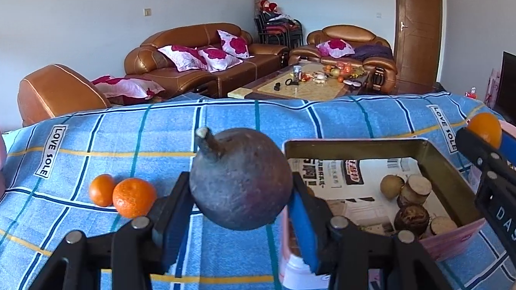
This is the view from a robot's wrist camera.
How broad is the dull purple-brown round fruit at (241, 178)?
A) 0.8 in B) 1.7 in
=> B
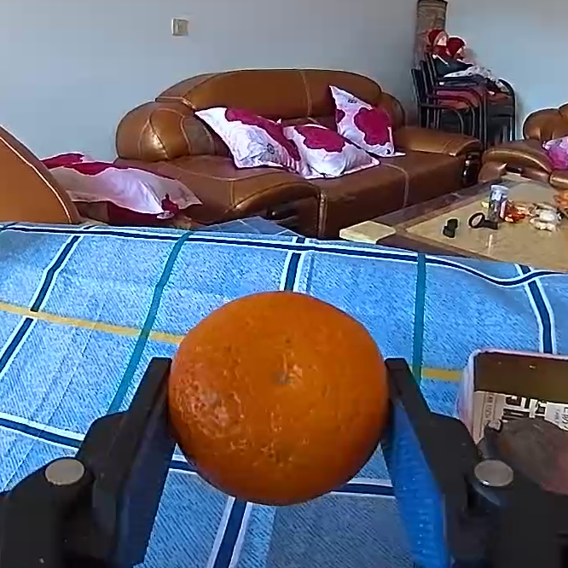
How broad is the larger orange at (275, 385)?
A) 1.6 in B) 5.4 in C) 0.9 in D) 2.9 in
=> A
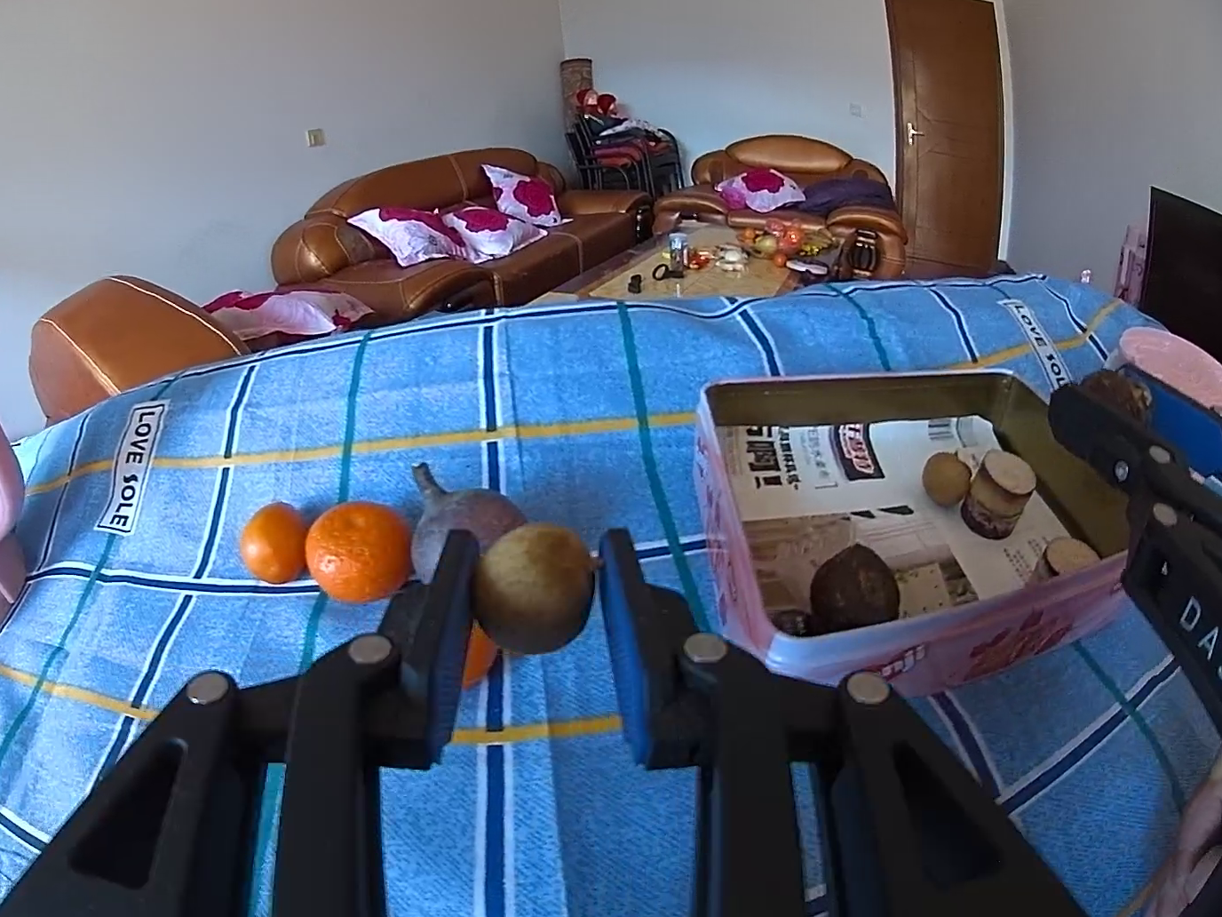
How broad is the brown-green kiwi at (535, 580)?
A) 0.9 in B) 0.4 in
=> A
